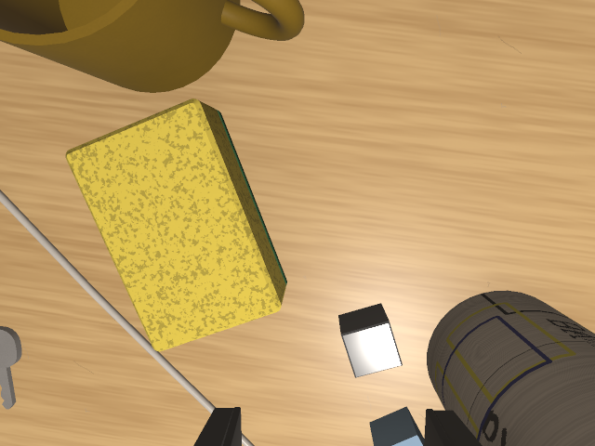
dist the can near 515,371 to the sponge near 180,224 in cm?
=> ~14.1 cm
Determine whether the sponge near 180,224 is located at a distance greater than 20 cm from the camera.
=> no
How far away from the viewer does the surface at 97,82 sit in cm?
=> ~18.8 cm
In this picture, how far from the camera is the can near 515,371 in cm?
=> ~13.3 cm
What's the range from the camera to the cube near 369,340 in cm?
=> ~17.7 cm
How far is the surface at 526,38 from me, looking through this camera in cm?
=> ~17.4 cm
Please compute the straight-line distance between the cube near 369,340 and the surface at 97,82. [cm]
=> ~18.6 cm
